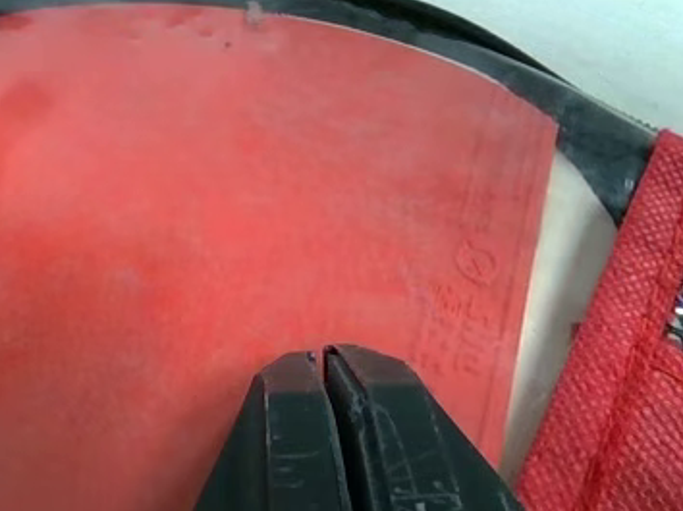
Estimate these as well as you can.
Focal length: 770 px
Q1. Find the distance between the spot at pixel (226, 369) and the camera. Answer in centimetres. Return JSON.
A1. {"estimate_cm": 10.9}

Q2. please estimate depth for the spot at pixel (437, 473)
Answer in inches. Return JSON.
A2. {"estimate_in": 2.7}

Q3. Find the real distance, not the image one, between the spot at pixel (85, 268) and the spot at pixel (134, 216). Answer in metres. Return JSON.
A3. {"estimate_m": 0.013}

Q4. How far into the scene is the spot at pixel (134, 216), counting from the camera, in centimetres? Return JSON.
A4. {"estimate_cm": 12.4}

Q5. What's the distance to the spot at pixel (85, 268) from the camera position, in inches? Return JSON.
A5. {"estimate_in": 4.6}

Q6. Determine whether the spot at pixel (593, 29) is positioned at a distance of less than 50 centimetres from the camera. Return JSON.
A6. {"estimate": true}

